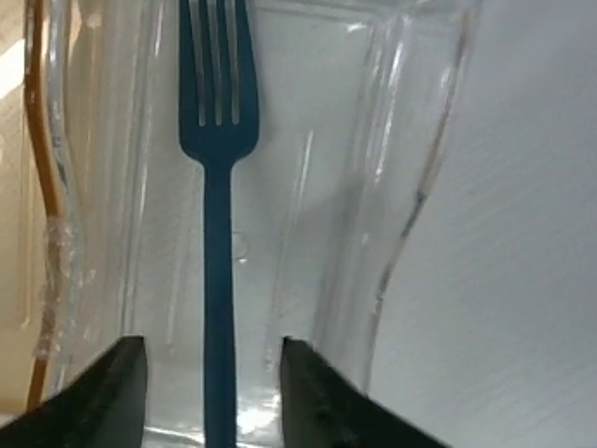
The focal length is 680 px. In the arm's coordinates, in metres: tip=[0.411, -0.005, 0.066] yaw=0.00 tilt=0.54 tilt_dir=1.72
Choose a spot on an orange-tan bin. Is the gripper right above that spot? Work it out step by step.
Orange-tan bin: at (35, 54)
Going straight down, the gripper lands at: (222, 299)
Error right in the picture ≈ -0.056 m
Error up in the picture ≈ 0.061 m
Picture right, in the arm's axes = (cos(yaw), sin(yaw)) = (cos(0.00), sin(0.00)) = (1.000, 0.000)
Picture up, in the arm's axes = (-sin(yaw), cos(yaw)) = (0.000, 1.000)
Move = error right × picture right + error up × picture up = -0.056 × (1.000, 0.000) + 0.061 × (0.000, 1.000) = (-0.056, 0.061) m
Goal = tip + move = (0.411, -0.005) + (-0.056, 0.061) = (0.355, 0.056) m
Length of the move = √((-0.056)² + 0.061²) = 0.083 m
Lined up (within 0.02 m)? 0.083 ≥ 0.02, so no
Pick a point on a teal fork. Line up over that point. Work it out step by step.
Teal fork: at (217, 192)
Going straight down, the gripper lands at: (222, 299)
Error right in the picture ≈ -0.003 m
Error up in the picture ≈ 0.024 m
Picture right, in the arm's axes = (cos(yaw), sin(yaw)) = (cos(0.00), sin(0.00)) = (1.000, 0.000)
Picture up, in the arm's axes = (-sin(yaw), cos(yaw)) = (0.000, 1.000)
Move = error right × picture right + error up × picture up = -0.003 × (1.000, 0.000) + 0.024 × (0.000, 1.000) = (-0.003, 0.024) m
Goal = tip + move = (0.411, -0.005) + (-0.003, 0.024) = (0.408, 0.019) m
Length of the move = √((-0.003)² + 0.024²) = 0.024 m
Lined up before moving (within 0.02 m)? 0.024 ≥ 0.02, so no
